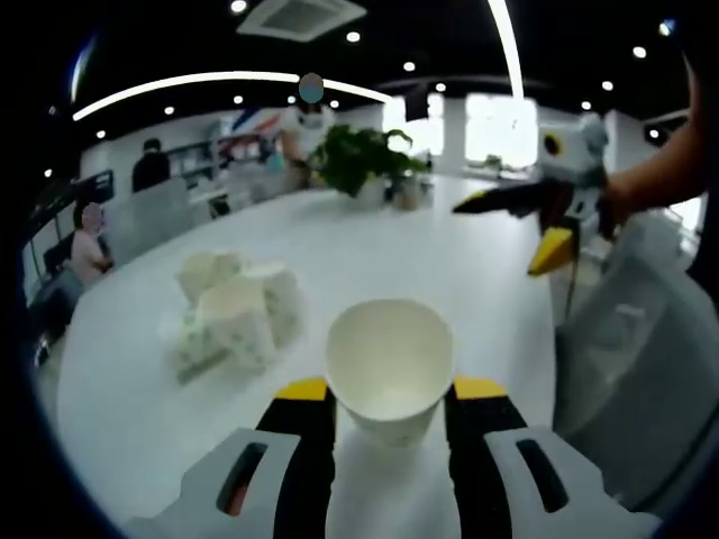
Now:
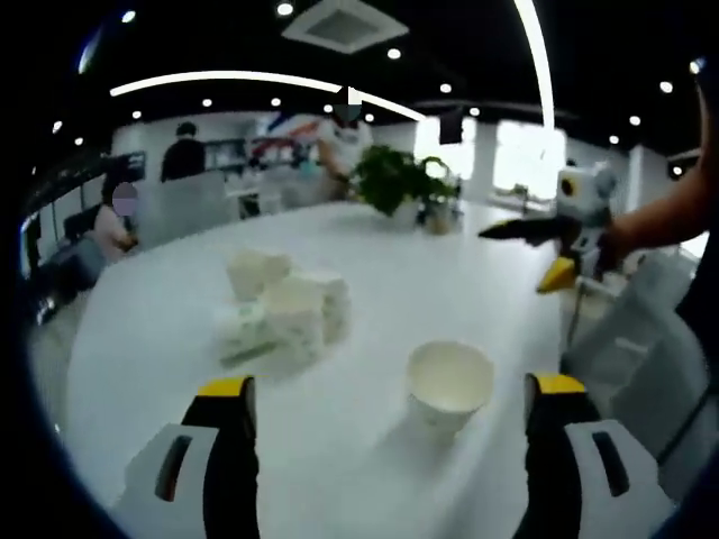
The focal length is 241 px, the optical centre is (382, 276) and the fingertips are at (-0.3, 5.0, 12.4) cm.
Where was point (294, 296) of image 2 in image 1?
[233, 296]
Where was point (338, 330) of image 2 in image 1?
[290, 328]
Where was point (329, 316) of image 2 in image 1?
[275, 313]
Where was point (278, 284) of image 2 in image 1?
[223, 285]
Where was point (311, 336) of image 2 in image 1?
[255, 339]
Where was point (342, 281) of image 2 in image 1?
[286, 272]
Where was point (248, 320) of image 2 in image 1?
[193, 330]
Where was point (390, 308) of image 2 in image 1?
[352, 295]
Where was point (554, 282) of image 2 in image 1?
[552, 257]
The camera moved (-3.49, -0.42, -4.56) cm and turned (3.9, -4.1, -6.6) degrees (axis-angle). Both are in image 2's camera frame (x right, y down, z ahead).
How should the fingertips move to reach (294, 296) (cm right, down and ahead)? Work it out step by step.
Match in image 1: (233, 296)
Lens distortion: too large to triangulate
Depth by eye ~ 25.3 cm
Right of the camera ~ -9.7 cm
Down from the camera ~ 2.2 cm
From the fingertips = (right, down, depth) - fingertips = (-9.7, 2.2, 25.3) - (-0.3, 5.0, 12.4) = (-9.4, -2.8, 12.9) cm
Between the fingers? no
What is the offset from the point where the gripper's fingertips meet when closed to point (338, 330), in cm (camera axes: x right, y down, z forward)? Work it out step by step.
Match in image 1: (290, 328)
Lens distortion: too large to triangulate
Depth by eye ~ 30.9 cm
Right of the camera ~ -5.8 cm
Down from the camera ~ 7.2 cm
From the fingertips = (right, down, depth) - fingertips = (-5.8, 7.2, 30.9) - (-0.3, 5.0, 12.4) = (-5.5, 2.2, 18.5) cm
Between the fingers? no
